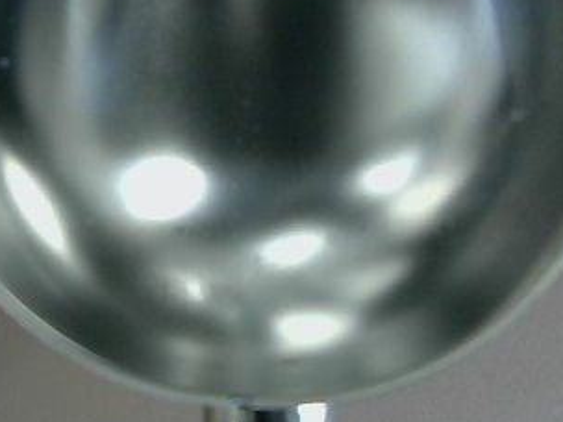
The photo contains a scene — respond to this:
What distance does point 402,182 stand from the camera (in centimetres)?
11.8

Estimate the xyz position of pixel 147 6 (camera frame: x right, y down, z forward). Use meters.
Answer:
(-0.019, -0.029, 0.119)

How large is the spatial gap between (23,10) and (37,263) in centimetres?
3.5

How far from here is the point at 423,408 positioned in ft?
1.000

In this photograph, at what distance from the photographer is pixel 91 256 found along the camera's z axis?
0.371 ft

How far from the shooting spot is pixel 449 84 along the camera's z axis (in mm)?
121

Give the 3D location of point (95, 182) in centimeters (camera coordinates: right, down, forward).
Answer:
(-2.5, -0.4, 11.5)

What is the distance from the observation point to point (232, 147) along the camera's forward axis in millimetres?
117

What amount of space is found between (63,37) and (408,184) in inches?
2.01

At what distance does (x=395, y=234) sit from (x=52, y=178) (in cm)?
4.7

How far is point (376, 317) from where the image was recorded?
0.372ft

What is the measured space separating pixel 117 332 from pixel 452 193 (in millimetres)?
49

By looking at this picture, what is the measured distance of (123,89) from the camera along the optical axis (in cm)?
11.7

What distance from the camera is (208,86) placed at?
119 mm

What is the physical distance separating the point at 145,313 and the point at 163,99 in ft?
0.098

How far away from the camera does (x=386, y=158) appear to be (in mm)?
118

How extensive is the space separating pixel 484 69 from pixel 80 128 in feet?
0.183

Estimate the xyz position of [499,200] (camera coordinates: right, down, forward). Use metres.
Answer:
(0.029, -0.001, 0.119)
